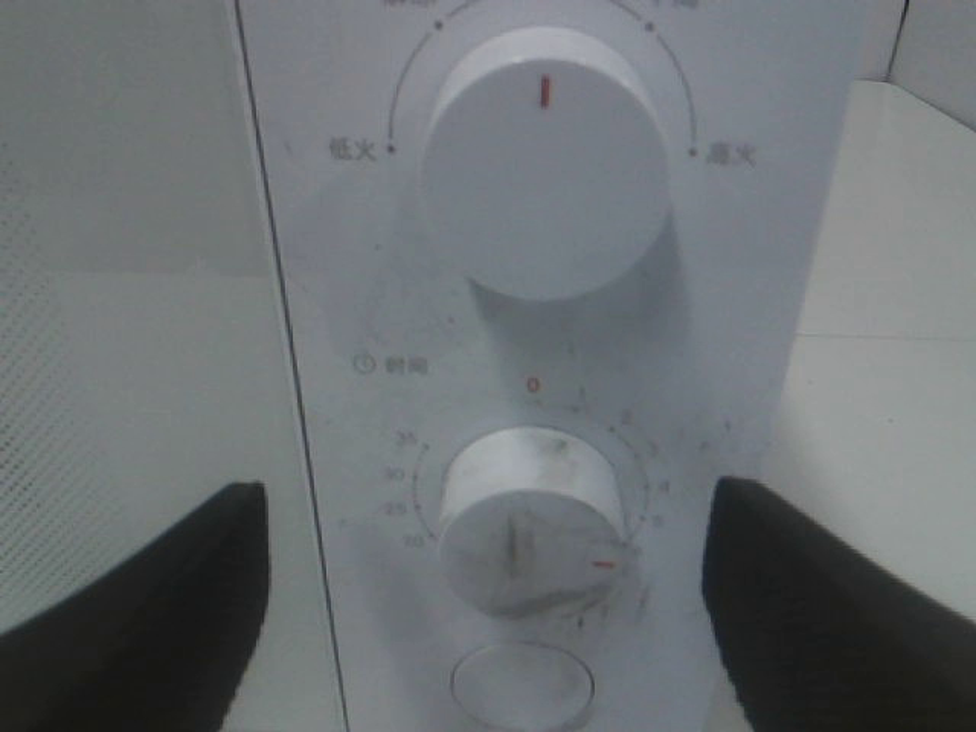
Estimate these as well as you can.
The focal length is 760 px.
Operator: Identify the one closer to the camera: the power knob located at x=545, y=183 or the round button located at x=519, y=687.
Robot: In the comparison between the power knob located at x=545, y=183 and the round button located at x=519, y=687, the closer to the camera is the power knob.
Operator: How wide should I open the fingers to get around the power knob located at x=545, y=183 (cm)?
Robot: The estimated width of the power knob located at x=545, y=183 is 3.4 cm.
